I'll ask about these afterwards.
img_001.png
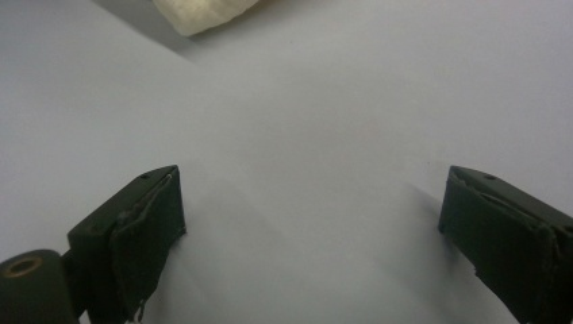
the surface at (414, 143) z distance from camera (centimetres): 12
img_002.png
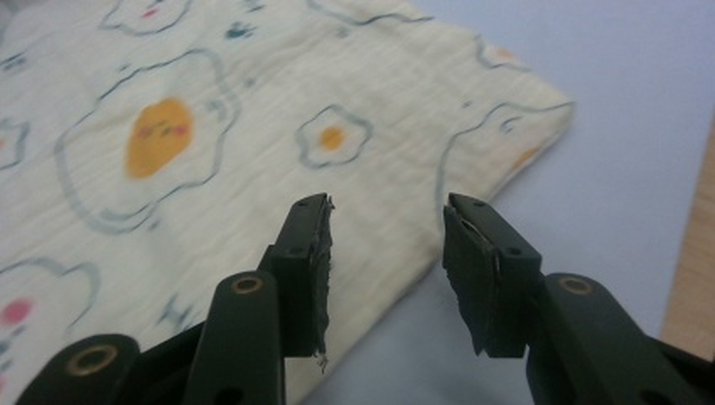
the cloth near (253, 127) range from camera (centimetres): 15
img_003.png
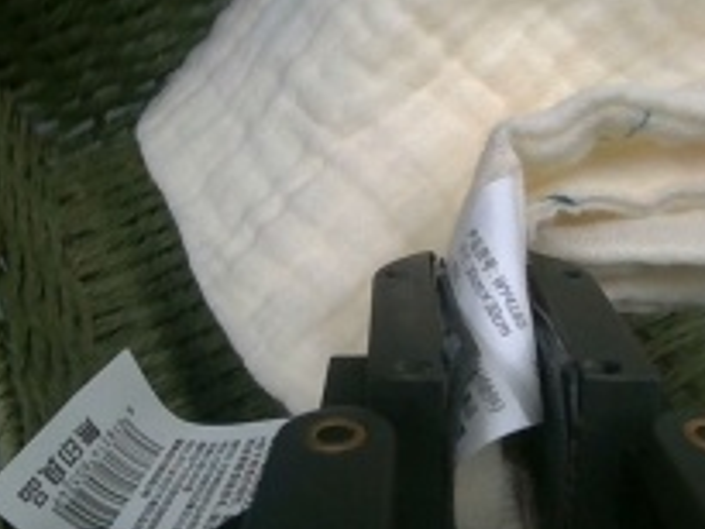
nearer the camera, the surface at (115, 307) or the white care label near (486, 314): white care label near (486, 314)
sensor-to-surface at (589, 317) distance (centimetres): 8
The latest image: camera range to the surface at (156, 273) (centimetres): 26
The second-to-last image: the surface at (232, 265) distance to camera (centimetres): 13
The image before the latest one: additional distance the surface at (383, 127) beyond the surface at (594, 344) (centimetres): 10
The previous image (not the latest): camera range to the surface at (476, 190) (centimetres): 13
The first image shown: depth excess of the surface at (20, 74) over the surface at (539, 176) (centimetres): 2
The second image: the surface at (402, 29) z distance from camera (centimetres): 17
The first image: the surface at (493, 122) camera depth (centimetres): 12
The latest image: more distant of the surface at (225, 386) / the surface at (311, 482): surface at (225, 386)
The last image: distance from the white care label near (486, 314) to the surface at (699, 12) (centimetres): 6
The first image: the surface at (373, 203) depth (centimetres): 11
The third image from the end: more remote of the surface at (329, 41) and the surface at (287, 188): surface at (329, 41)
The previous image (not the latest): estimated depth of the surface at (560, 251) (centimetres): 12
